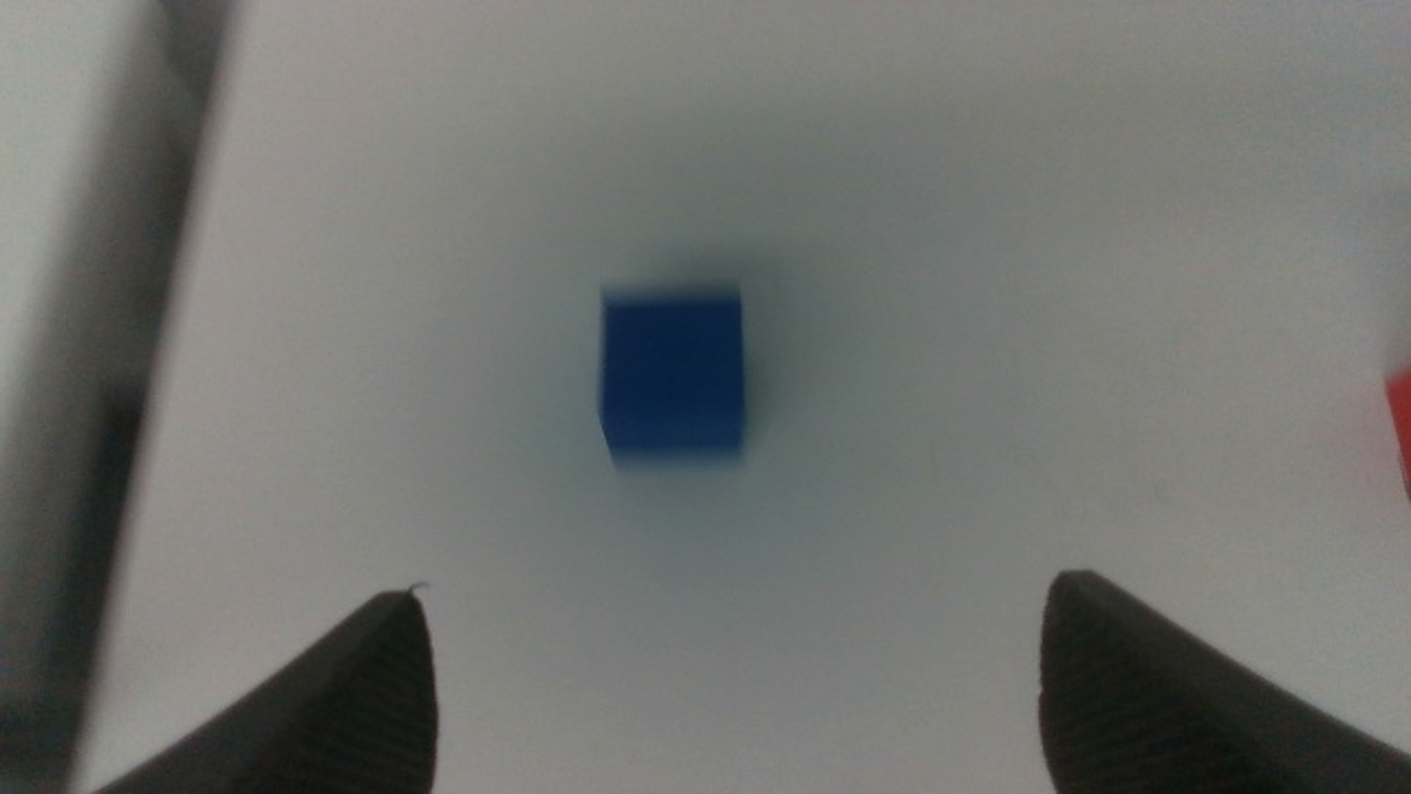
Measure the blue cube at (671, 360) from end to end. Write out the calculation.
Physical size ≈ 5.7 cm
Edges: (670, 293), (673, 452)
Apparent size = sqrt((673 - 670)^2 + (452 - 293)^2) = 159 px
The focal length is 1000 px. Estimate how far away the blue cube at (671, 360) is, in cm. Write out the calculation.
Distance = focal length * physical size / apparent size = 1000 * 5.7 / 159 = 35.8 cm
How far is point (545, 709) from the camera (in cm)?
34.5
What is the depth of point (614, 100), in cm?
43.7
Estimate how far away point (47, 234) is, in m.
0.407
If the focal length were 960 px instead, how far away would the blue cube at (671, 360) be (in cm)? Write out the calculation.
Distance = focal length * physical size / apparent size = 960 * 5.7 / 159 = 34.4 cm
